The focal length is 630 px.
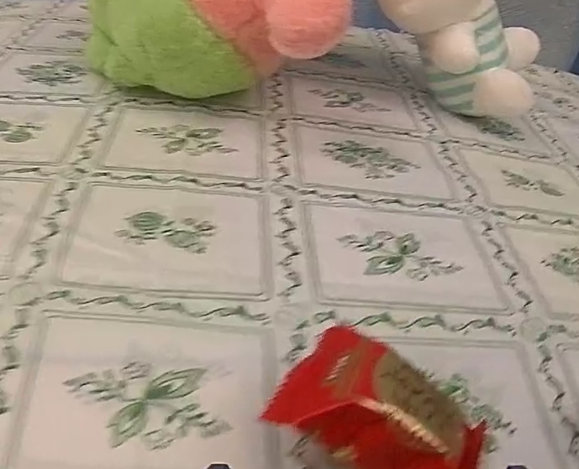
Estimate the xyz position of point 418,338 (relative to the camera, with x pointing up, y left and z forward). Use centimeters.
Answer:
(-3.9, -4.8, 22.9)

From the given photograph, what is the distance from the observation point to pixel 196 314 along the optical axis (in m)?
0.22

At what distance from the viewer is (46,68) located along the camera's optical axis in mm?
385

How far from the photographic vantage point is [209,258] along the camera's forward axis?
0.814 feet

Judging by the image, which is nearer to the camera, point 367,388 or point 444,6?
point 367,388

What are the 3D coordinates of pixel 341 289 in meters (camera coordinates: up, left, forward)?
(-0.021, -0.020, 0.245)

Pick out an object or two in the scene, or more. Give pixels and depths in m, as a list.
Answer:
- red snack packet (381, 432): 0.165 m

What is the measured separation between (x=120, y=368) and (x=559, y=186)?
11.06 inches

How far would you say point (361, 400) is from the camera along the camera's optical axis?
0.519ft

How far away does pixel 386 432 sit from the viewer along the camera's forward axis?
0.539 ft

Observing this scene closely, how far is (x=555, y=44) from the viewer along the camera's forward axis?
592 millimetres

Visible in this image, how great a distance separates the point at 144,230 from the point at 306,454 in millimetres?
120

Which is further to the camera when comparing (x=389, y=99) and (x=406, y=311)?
(x=389, y=99)

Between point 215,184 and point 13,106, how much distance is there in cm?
14.1

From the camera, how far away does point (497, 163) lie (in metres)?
0.37

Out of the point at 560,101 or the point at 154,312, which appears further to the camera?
the point at 560,101

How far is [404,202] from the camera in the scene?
12.07 inches

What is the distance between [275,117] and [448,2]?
128 mm
